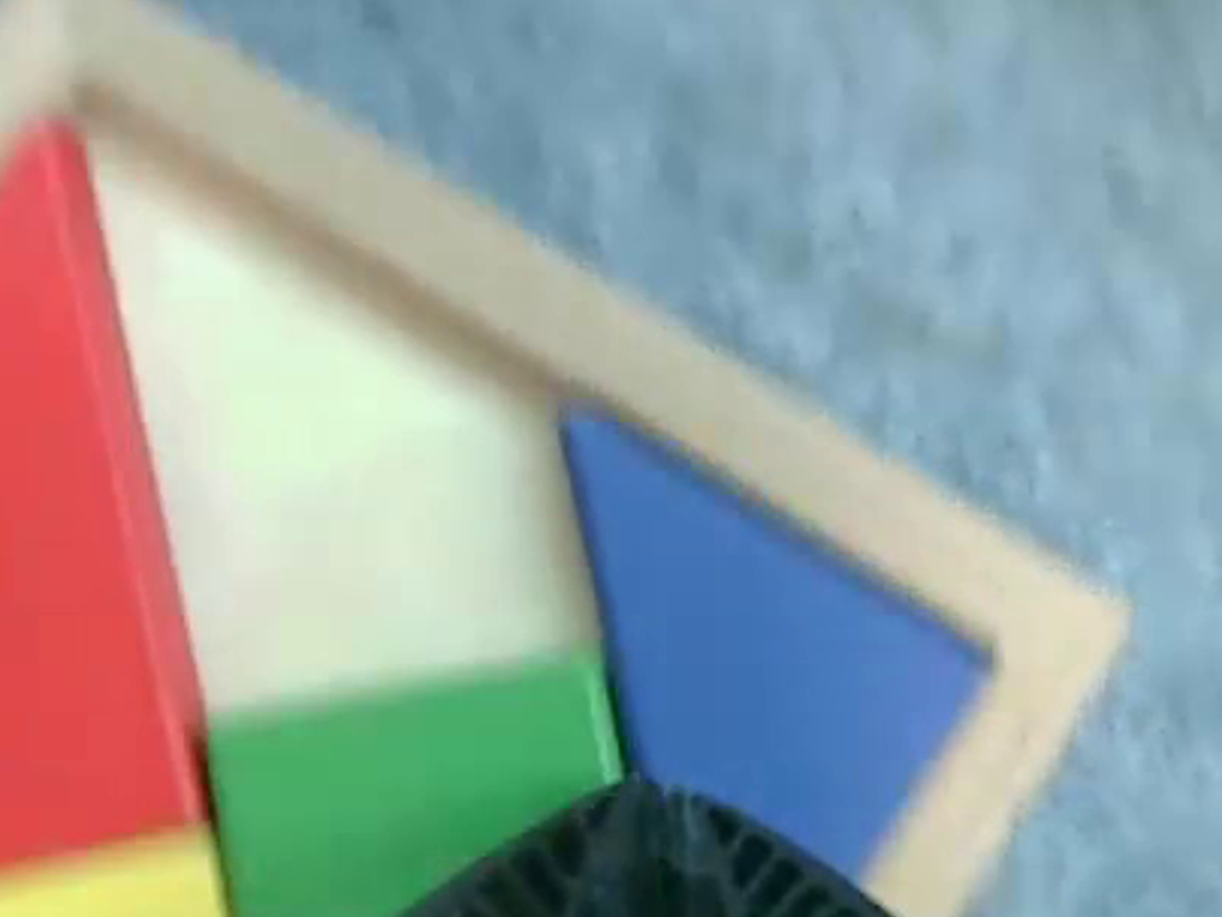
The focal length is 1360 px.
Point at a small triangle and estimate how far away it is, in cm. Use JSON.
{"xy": [786, 689], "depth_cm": 12.5}
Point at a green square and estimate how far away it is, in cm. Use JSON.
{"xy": [357, 800], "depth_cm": 12.0}
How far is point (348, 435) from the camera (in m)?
0.129
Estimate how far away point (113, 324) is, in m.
0.125
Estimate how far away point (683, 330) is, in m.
0.127
